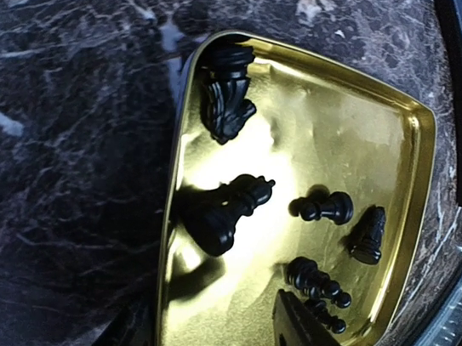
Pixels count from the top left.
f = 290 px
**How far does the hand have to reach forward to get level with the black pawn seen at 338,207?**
That'd be 0.038 m.

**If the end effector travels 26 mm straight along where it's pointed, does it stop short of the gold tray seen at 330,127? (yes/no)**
Yes.

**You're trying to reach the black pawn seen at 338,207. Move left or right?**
I'm going with right.

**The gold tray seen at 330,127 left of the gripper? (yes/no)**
No.

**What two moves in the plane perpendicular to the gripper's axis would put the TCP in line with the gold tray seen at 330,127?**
Move the gripper 0.052 m to the right and 0.048 m up.

